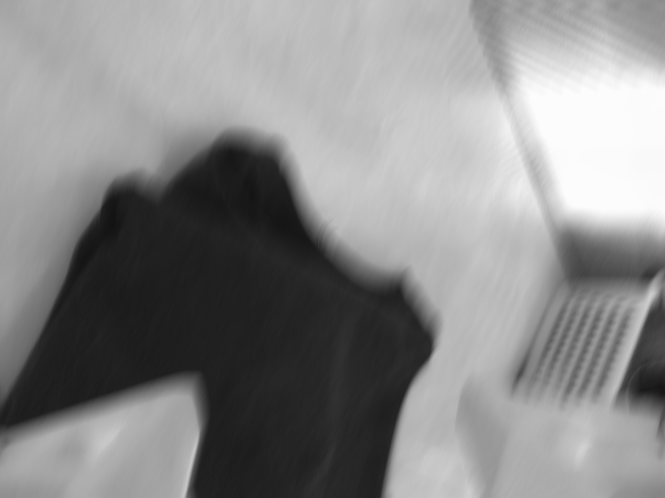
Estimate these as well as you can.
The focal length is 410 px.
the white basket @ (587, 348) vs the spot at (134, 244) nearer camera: The spot at (134, 244)
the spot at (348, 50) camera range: 23 centimetres
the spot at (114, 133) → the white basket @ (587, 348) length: 52 centimetres
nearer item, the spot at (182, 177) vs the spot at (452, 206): The spot at (182, 177)
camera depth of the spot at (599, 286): 58 centimetres
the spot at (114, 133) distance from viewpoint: 16 centimetres
